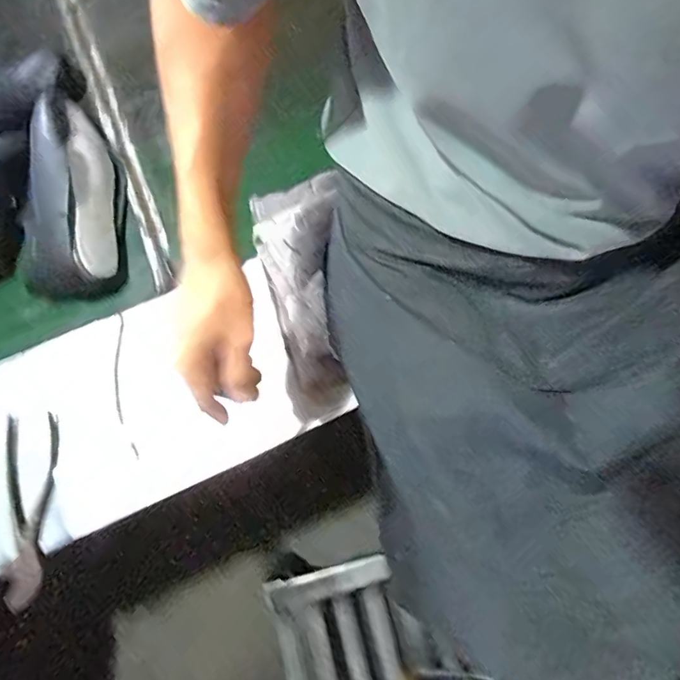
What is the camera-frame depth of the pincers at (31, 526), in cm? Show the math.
Edges: (14, 417), (13, 614)
Real size parallel to the image plane ≈ 21.9 cm
Size in pixels = √((14 - 13)² + (614 - 417)²) = 197 px
Focal length ≈ 510 px
Depth = focal length · real size / size in pixels = 510 · 21.9 / 197 = 56.7 cm
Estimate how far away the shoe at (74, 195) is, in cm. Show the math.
Edges: (63, 92), (69, 301)
Real size parallel to the image plane ≈ 27.0 cm
Size in pixels = √((69 - 63)² + (301 - 92)²) = 209 px
Depth = focal length · real size / size in pixels = 510 · 27.0 / 209 = 65.9 cm
